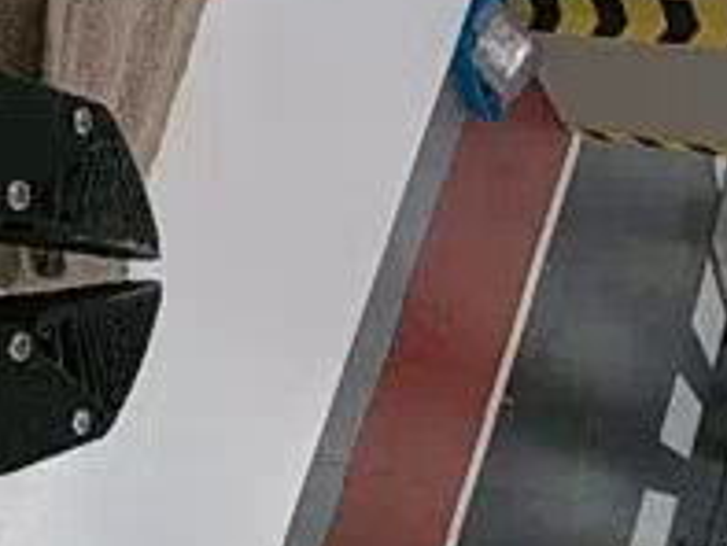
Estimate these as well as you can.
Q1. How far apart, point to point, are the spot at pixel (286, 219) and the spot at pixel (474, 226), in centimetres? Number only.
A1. 221

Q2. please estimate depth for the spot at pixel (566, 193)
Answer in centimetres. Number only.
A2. 316

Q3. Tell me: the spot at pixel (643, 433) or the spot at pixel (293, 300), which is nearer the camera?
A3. spot at pixel (293, 300)

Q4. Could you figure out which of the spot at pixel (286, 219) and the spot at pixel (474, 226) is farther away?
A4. spot at pixel (474, 226)

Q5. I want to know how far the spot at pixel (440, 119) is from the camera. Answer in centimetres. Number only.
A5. 216

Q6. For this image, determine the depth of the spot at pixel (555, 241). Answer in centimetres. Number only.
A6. 317

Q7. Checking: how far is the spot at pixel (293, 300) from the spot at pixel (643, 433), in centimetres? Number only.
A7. 557

